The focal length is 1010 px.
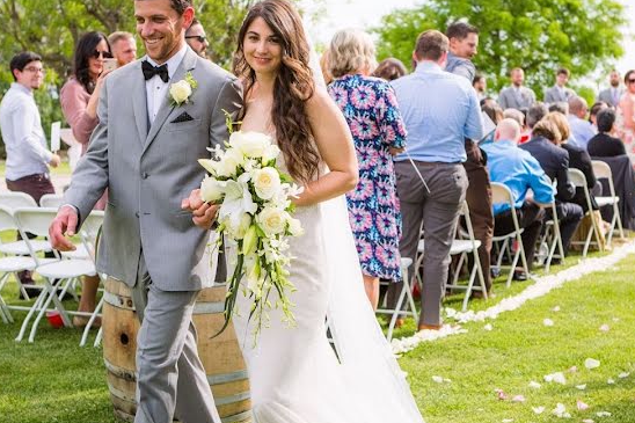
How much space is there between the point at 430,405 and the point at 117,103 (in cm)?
259

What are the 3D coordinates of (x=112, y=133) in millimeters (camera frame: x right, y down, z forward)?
(-827, -314, 4116)

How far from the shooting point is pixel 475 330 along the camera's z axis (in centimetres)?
755

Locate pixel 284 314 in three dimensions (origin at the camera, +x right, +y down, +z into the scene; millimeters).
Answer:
(-126, 393, 3860)

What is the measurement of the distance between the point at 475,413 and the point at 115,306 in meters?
2.00

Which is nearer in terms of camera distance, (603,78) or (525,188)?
(525,188)

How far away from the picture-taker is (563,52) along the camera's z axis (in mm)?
52013

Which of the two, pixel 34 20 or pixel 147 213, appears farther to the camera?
pixel 34 20

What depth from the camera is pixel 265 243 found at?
359 cm

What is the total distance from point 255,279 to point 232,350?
1.58 m

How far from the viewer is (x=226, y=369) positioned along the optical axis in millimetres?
5126

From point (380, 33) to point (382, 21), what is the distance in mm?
642

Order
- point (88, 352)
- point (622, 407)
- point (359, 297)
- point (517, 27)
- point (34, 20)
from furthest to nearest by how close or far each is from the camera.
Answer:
point (517, 27) → point (34, 20) → point (88, 352) → point (622, 407) → point (359, 297)

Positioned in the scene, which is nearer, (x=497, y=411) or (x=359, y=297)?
(x=359, y=297)

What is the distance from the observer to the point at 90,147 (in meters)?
4.17

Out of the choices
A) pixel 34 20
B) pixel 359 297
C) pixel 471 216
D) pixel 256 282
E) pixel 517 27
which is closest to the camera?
pixel 256 282

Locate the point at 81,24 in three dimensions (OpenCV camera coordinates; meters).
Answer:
(-4.49, -3.55, 19.38)

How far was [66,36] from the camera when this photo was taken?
19987 millimetres

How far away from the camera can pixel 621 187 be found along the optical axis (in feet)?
42.7

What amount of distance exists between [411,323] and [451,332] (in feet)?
1.65

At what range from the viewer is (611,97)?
17760 mm

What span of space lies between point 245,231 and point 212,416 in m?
1.07

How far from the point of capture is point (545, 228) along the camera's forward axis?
1115cm
